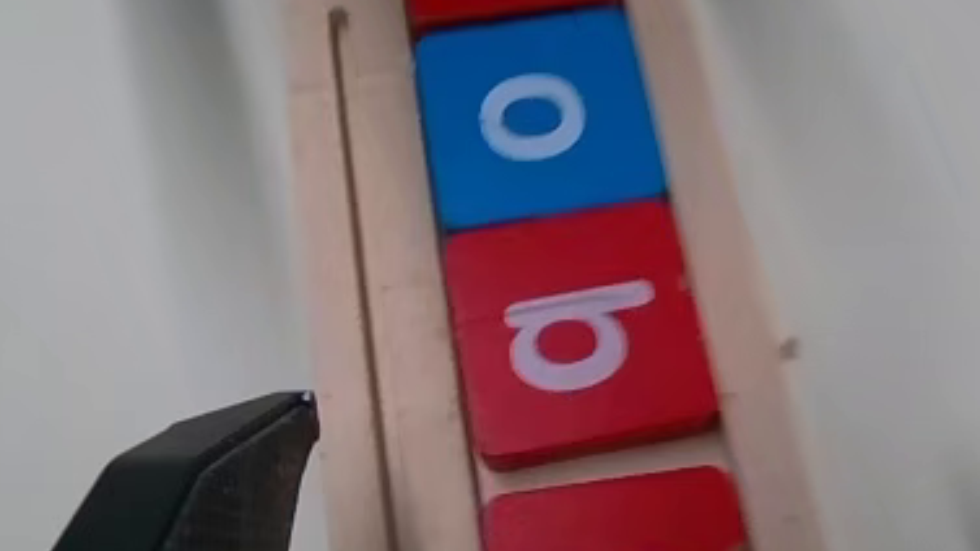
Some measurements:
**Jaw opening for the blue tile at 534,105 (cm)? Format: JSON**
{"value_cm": 2.8}

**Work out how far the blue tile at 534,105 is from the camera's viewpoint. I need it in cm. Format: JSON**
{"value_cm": 12.8}

